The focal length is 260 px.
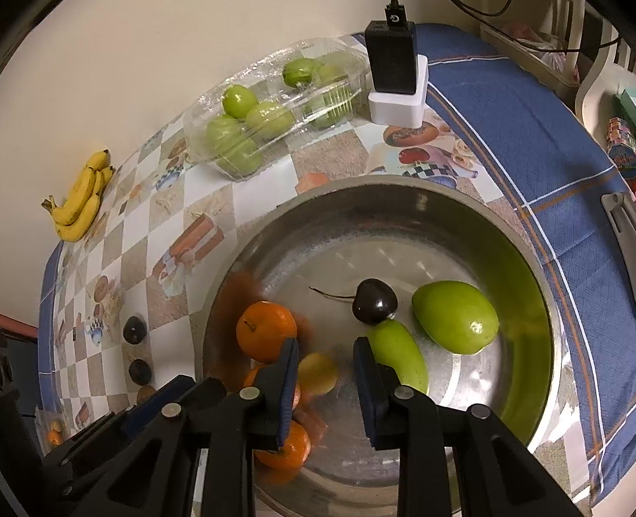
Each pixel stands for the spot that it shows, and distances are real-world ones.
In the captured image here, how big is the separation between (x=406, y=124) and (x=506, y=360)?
0.696 ft

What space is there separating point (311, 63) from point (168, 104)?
28.9cm

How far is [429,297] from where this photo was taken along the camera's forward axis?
13.1cm

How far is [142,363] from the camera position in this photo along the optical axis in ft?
0.659

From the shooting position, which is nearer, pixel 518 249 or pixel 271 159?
pixel 518 249

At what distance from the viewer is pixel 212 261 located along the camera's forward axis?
22.2 centimetres

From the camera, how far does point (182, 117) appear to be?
356 mm

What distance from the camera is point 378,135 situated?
0.217m

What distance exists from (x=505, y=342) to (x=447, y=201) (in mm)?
99

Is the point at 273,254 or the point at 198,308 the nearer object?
the point at 273,254

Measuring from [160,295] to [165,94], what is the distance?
1.195 feet

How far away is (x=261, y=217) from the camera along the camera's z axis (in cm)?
22.1

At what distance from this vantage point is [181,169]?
0.293 meters

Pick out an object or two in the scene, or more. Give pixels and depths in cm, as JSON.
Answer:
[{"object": "kiwi", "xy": [320, 373], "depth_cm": 14.6}, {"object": "steel bowl", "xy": [366, 182], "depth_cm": 16.3}, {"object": "black-and-white charger", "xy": [392, 75], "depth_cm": 17.3}, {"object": "dark cherry", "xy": [373, 301], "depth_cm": 14.8}]

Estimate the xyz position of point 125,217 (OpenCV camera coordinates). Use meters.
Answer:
(-0.293, -0.069, 0.310)

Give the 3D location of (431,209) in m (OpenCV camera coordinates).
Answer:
(0.074, -0.033, 0.156)

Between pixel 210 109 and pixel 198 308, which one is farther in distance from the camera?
pixel 210 109

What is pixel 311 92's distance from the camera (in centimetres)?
19.0
